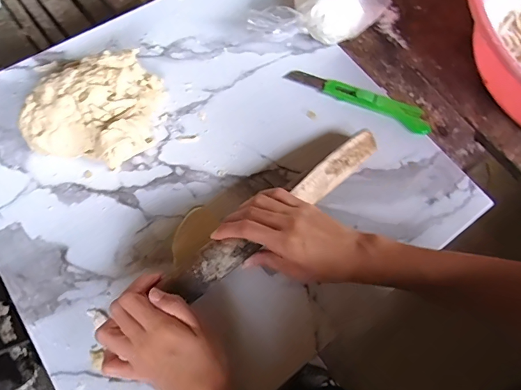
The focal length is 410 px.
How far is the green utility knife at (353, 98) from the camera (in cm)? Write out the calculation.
Edges: (290, 72), (431, 131)
Real span across the view ≈ 20.2 cm
Span in the image = sqrt((431 - 290)^2 + (131 - 72)^2) = 153 px
Distance = focal length * real span / span in the image = 410 * 20.2 / 153 = 54.1 cm
